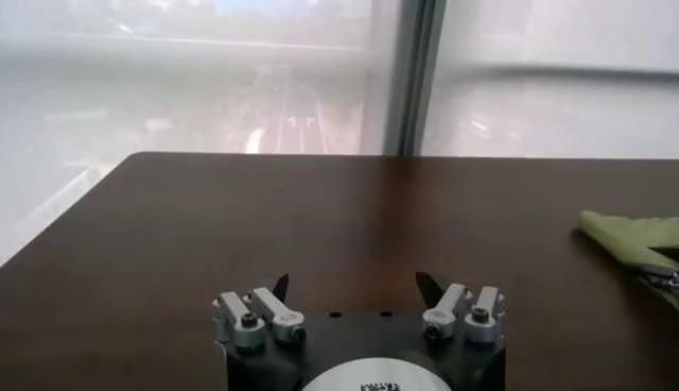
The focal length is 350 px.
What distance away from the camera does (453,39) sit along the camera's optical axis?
2.344 feet

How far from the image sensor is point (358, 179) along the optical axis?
557 mm

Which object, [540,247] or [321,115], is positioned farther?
[321,115]

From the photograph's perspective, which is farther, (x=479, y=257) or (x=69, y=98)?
(x=69, y=98)

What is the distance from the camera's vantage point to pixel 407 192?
0.528 metres

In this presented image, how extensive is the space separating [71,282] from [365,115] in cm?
59.4

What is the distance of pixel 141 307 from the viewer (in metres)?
0.323

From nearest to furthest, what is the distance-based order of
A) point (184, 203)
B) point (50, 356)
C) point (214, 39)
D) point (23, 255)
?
point (50, 356) → point (23, 255) → point (184, 203) → point (214, 39)

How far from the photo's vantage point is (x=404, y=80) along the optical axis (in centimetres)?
74.6

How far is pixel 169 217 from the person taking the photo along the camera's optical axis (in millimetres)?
446

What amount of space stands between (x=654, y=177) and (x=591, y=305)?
422mm

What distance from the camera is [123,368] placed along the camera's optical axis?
0.894 feet

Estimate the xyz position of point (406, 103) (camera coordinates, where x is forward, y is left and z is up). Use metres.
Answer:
(0.770, -0.145, 0.205)

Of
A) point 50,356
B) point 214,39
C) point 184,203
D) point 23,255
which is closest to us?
point 50,356

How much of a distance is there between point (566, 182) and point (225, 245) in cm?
55.0

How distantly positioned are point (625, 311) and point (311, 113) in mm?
610

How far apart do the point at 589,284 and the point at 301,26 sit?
62.1 cm

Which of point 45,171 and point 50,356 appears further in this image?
point 45,171

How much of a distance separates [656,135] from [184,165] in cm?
107.0

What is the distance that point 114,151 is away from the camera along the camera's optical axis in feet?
2.407

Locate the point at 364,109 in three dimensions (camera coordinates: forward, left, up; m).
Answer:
(0.762, -0.051, 0.189)

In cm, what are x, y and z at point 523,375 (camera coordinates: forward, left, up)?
(28.3, -14.9, -14.6)

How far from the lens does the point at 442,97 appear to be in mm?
771
